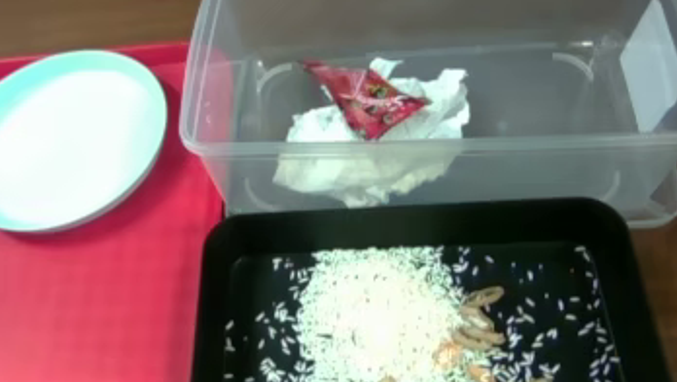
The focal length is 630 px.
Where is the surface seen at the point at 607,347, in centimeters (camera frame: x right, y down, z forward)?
(16.6, 9.7, 39.9)

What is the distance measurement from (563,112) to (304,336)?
0.262m

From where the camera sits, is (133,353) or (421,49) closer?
(133,353)

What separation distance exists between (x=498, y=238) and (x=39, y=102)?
1.318ft

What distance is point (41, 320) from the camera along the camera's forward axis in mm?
433

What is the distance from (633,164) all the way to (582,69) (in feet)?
0.497

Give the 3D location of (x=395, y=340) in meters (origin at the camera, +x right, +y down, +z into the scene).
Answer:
(0.036, 0.096, 0.407)

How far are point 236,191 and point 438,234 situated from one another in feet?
0.466

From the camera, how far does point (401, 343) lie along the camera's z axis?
1.331 feet

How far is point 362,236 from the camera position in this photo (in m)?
0.438

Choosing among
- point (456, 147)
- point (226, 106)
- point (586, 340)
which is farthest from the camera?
point (226, 106)

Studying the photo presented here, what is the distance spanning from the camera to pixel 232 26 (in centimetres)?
49.1

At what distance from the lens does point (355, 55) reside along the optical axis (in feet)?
1.764

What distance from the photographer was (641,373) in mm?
373

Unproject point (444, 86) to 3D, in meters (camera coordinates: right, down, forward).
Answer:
(0.078, -0.077, 0.478)

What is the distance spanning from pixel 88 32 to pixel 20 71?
0.082m

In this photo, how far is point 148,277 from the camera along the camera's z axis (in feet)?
1.462

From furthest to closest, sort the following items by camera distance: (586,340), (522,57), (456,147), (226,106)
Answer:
(522,57) → (226,106) → (586,340) → (456,147)

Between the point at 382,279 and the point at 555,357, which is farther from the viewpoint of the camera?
the point at 382,279

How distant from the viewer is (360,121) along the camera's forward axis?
17.57 inches

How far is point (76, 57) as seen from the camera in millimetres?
547

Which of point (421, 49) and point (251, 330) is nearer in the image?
point (251, 330)

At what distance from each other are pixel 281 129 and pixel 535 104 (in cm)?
20.0
